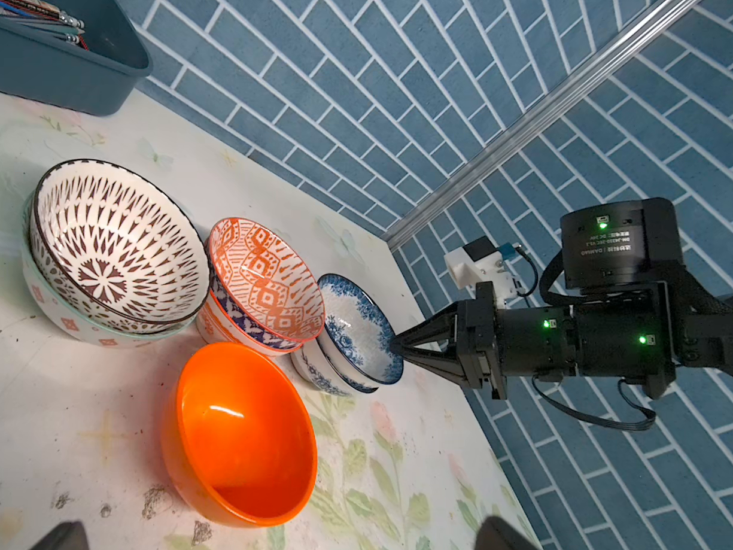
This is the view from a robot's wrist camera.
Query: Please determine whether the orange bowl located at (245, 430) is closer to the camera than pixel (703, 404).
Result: Yes.
